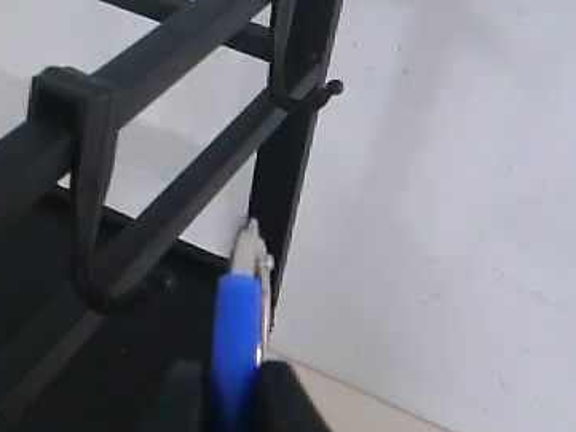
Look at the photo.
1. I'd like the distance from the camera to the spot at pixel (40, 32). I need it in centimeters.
52.6 centimeters.
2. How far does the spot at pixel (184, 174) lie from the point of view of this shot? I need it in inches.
9.8 inches.
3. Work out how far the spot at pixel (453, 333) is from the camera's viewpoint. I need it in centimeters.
53.5 centimeters.
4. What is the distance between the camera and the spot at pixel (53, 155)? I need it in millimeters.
155 millimeters.
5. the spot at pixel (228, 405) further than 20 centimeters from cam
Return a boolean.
False
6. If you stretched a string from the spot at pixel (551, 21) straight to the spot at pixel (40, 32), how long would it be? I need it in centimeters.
32.6 centimeters.
